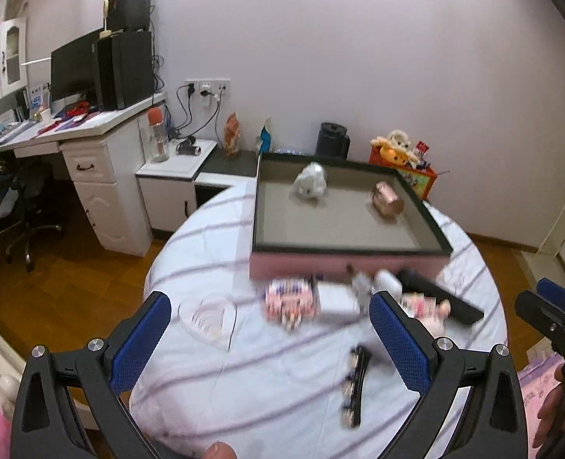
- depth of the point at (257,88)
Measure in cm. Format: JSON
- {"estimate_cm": 103}
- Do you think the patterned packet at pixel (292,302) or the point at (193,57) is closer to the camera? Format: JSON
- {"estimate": "patterned packet at pixel (292,302)"}
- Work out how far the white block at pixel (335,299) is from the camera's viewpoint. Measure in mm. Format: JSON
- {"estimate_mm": 253}
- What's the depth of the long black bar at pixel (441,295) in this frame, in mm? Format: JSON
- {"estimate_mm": 249}
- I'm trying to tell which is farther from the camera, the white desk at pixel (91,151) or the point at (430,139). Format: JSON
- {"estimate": "point at (430,139)"}
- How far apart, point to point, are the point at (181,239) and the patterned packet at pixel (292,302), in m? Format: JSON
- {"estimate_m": 0.18}
